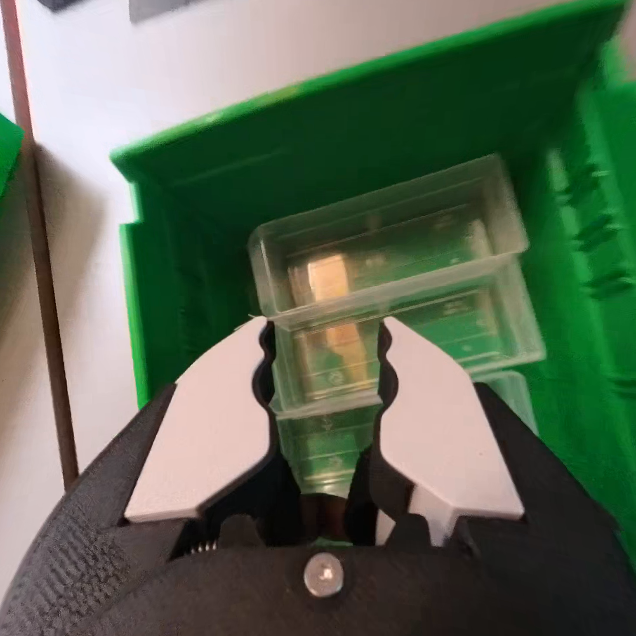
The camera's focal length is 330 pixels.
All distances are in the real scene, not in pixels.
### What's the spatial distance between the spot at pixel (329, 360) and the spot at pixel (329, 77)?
5.9 inches

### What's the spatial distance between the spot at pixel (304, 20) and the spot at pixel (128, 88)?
5.9 inches

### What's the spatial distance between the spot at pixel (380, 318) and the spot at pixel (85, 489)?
7.2 inches

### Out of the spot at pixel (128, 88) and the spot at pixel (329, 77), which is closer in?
the spot at pixel (329, 77)

